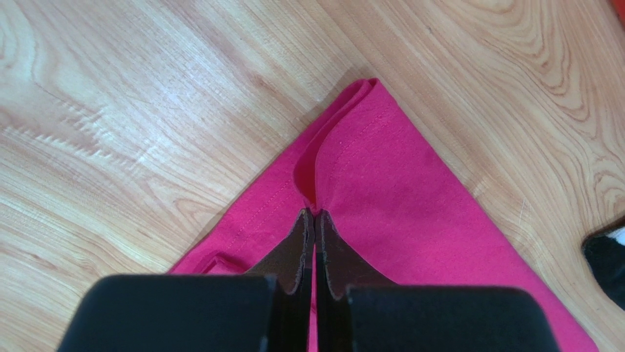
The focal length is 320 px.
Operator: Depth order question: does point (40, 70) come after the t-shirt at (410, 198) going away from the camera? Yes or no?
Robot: No.
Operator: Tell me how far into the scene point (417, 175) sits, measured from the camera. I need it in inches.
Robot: The depth is 8.0in.
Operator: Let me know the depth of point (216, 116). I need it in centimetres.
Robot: Around 17.2cm.
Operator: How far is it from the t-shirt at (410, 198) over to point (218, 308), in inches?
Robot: It comes to 7.6in.
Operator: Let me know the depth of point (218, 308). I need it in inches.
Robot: 1.2in from the camera.
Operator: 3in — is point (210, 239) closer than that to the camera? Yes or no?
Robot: No.
